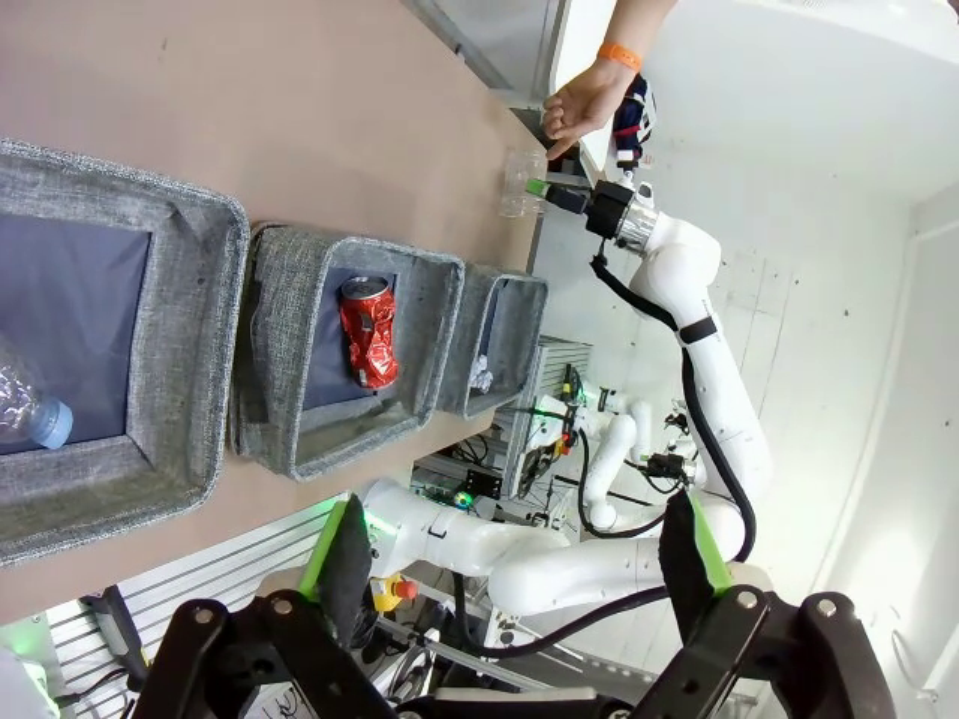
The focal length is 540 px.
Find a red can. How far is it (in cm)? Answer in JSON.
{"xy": [367, 306], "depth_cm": 55.4}
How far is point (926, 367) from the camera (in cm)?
236.8
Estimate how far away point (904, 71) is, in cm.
143.4
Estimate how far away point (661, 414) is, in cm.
350.6
